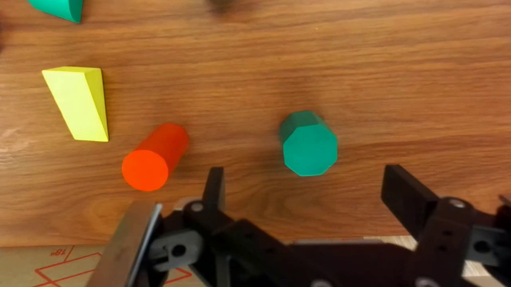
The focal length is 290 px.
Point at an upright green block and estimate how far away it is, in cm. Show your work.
Pixel: (310, 150)
Edge pixels: (282, 145), (336, 141)
Span in the image = √((336 − 282)² + (145 − 141)²) = 54 px
Actual span ≈ 3.9 cm
Distance from the camera = focal length × actual span ÷ span in the image = 290 × 3.9 ÷ 54 = 20.9 cm
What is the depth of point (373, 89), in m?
0.24
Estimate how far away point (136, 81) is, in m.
0.24
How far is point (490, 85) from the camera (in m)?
0.23
